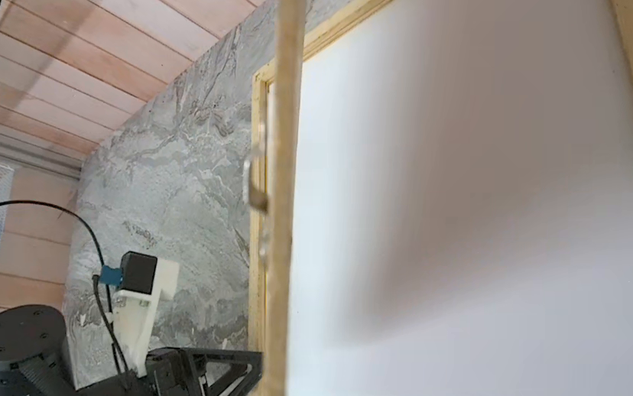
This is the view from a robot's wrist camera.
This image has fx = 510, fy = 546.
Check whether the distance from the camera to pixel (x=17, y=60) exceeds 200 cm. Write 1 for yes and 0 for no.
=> 0
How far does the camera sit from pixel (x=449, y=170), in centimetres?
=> Roughly 38 cm.
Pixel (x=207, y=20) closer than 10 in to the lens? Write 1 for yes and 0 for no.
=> 0
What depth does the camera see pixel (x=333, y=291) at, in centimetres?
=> It's roughly 43 cm from the lens.
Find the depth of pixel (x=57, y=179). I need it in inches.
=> About 38 in.
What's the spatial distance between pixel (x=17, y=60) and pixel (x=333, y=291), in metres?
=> Approximately 0.59 m.
